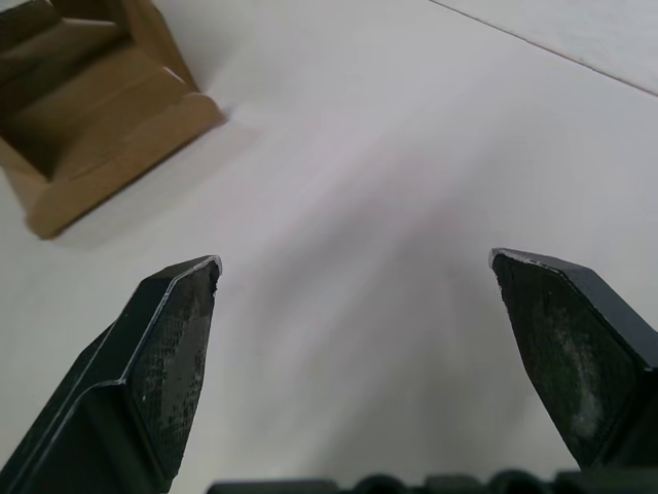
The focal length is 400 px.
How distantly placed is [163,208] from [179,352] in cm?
11.7

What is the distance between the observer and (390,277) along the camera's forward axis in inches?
5.73

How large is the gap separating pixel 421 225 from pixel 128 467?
4.75 inches

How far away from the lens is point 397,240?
152 mm

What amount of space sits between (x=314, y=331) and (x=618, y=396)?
3.65 inches

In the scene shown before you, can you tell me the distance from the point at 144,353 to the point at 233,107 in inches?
6.44

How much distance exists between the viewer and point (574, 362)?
0.071m

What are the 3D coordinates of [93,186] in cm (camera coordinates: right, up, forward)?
(-10.5, 2.6, 17.7)

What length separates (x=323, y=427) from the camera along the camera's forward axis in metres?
0.125

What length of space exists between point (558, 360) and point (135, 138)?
18.1cm

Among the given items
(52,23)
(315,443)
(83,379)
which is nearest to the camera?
(83,379)

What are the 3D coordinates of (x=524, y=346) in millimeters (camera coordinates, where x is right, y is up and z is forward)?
(43, -22, 89)

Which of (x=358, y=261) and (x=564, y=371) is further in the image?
(x=358, y=261)

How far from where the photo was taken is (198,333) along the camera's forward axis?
87 mm

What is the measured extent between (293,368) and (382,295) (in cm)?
4.0

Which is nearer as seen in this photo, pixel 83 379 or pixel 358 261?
pixel 83 379

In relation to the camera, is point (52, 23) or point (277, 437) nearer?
point (277, 437)

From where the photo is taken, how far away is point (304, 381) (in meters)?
0.132

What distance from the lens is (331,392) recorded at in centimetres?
12.9

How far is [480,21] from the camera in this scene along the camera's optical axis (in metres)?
0.211

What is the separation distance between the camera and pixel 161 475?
0.066m

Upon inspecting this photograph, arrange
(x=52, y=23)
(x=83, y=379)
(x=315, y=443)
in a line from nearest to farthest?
1. (x=83, y=379)
2. (x=315, y=443)
3. (x=52, y=23)

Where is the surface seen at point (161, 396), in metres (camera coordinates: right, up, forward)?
(-0.028, -0.025, 0.067)
